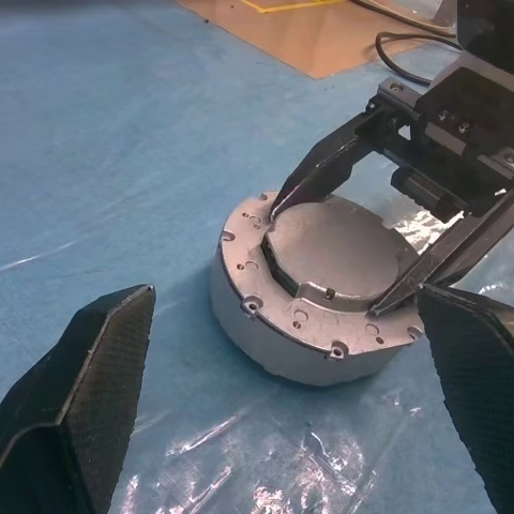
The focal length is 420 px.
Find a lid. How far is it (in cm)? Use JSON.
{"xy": [336, 252], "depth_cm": 17.8}
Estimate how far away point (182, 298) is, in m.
0.190
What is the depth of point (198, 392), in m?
0.159
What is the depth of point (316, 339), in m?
0.152
